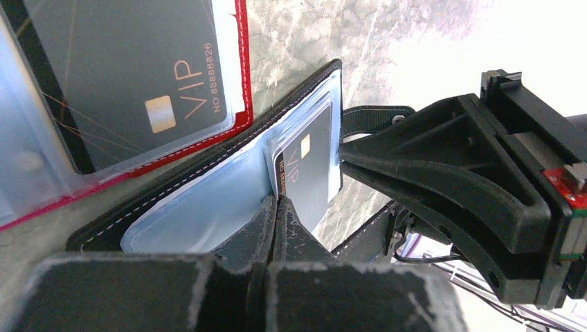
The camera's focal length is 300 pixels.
Q: Taking depth into account, what's the distance between the surface at (218, 158) and the surface at (547, 33)? Report lengths in centimeters. Answer in a sentence.
A: In the real scene, the surface at (218, 158) and the surface at (547, 33) are separated by 66.8 centimetres, point to point.
Q: Give me the depth of the surface at (437, 196). Report lengths in centimeters. Answer in a sentence.
A: From the viewpoint of this photo, the surface at (437, 196) is 16.1 centimetres away.
Q: Tell me how far into the scene the surface at (547, 33) sits, measured from the camera. Report lengths in centimeters. Answer in a sentence.
A: The distance between the camera and the surface at (547, 33) comes out to 52.4 centimetres.
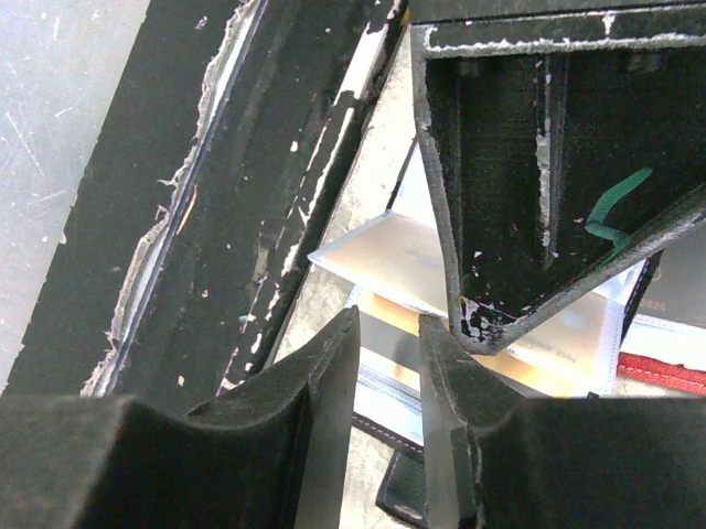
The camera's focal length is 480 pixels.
Q: Taking depth into account, what's the distance between the surface at (591, 246) and the surface at (32, 297)? Report lengths in centimeters. Answer in a sentence.
A: In the real scene, the surface at (591, 246) and the surface at (32, 297) are separated by 26.0 centimetres, point to point.
Q: Give me the depth of the surface at (591, 246). Report lengths in centimeters. Answer in a sentence.
A: From the viewpoint of this photo, the surface at (591, 246) is 9.7 centimetres away.
Q: Tell me how far into the scene the surface at (125, 143) sits, measured from the camera. Report lengths in centimeters. Answer in a sentence.
A: The distance between the camera and the surface at (125, 143) comes out to 24.0 centimetres.
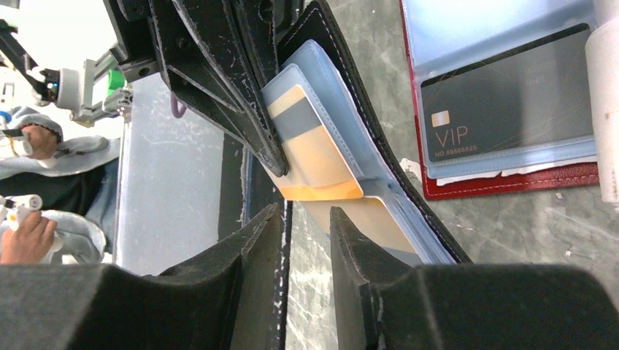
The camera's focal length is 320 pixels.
Q: Taking depth into account, what's the distance between the surface at (466, 141) and the surface at (533, 91)? Report lengths in centimeters. Answer in a sentence.
A: In the real scene, the surface at (466, 141) and the surface at (533, 91) are separated by 4.0 centimetres, point to point.
Q: Give me the depth of the surface at (466, 141). Report lengths in centimeters. Answer in a sentence.
A: From the viewpoint of this photo, the surface at (466, 141) is 18.5 centimetres away.
Q: Tell me how far into the scene the surface at (247, 336) sits, measured from the camera. Report lengths in centimeters. Answer in a sentence.
A: The distance between the camera and the surface at (247, 336) comes out to 8.2 centimetres.
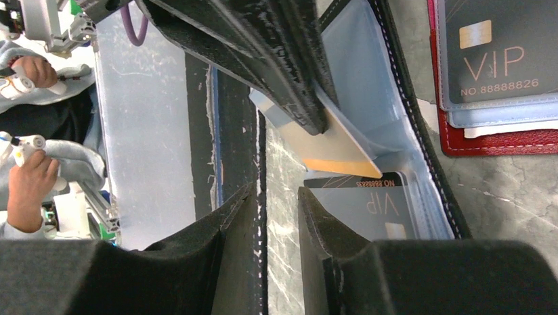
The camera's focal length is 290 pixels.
Q: Taking depth into account, what's the distance between the surface at (63, 167) and the surface at (435, 117)? Report lengths in centimeters. Answer in a sentence.
A: In the real scene, the surface at (63, 167) and the surface at (435, 117) are separated by 105.3 centimetres, point to point.
Q: Give me the depth of the surface at (435, 117). Report lengths in centimeters. Answer in a sentence.
A: From the viewpoint of this photo, the surface at (435, 117) is 13.7 centimetres away.
Q: Tell me how far into the scene the surface at (63, 167) sits, measured from the camera. Report lengths in centimeters. Answer in a sentence.
A: The distance between the camera and the surface at (63, 167) comes out to 89.7 centimetres.
